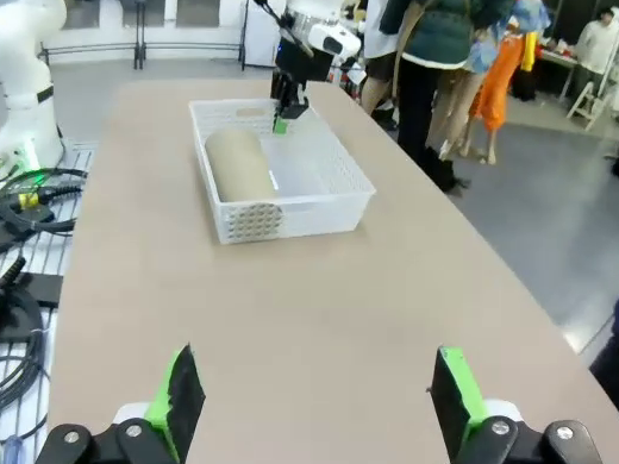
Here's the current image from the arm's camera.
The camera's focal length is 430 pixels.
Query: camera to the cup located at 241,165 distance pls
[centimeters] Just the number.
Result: 53.8
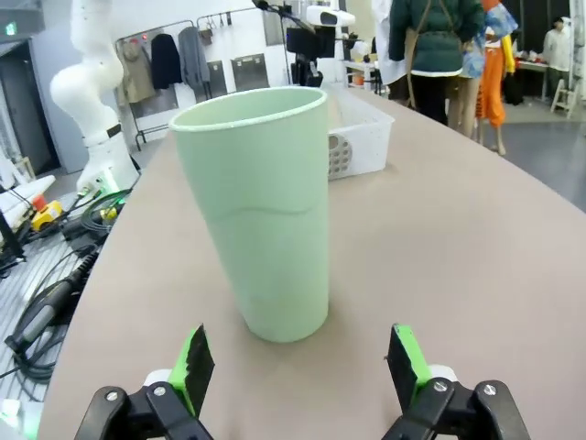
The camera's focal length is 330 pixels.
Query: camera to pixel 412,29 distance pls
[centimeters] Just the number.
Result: 154.7
